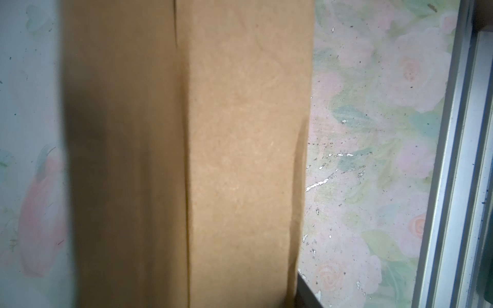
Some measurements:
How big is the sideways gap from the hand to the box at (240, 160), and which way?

1 mm right

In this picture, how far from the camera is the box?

about 60 mm

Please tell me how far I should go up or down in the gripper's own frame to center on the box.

63 mm up

